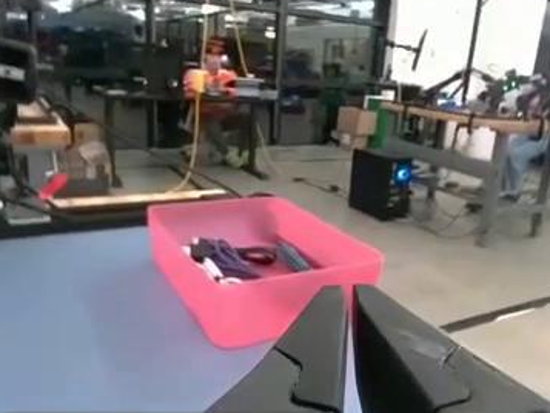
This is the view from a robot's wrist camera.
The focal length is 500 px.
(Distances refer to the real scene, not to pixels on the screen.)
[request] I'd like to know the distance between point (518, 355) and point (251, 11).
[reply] 4.01 m
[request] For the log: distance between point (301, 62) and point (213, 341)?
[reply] 5.08 m
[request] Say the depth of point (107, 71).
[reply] 4.32 m
